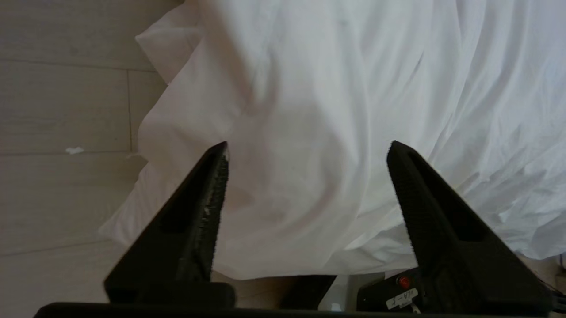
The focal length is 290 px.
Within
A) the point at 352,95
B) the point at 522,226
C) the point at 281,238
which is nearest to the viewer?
the point at 352,95

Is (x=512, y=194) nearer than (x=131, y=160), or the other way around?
(x=512, y=194)

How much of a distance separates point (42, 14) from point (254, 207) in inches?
29.73

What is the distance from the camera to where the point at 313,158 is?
0.209m

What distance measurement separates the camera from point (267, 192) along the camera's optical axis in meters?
0.206

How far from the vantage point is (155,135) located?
0.180m

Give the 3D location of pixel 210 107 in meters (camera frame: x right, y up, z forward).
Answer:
(-0.046, 0.033, 0.175)

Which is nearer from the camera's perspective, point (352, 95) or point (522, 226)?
point (352, 95)

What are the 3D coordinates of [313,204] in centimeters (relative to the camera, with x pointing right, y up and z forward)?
(2.2, -3.3, 22.7)

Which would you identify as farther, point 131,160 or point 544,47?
point 131,160

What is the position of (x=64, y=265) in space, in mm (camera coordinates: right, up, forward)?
(-472, -221, 603)

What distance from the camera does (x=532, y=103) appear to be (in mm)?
319

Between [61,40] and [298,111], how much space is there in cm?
72.9

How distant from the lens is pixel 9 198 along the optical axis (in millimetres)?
581

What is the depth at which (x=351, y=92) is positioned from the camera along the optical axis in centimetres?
20.6

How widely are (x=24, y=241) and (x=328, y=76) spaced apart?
722mm

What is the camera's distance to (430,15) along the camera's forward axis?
23.3cm

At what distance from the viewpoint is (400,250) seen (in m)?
0.568

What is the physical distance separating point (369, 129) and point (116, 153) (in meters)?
0.642

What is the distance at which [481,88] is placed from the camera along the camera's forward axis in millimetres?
272

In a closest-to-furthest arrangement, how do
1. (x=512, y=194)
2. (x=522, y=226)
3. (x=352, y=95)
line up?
(x=352, y=95) → (x=512, y=194) → (x=522, y=226)

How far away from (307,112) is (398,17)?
10.9 cm

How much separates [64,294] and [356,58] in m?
0.742
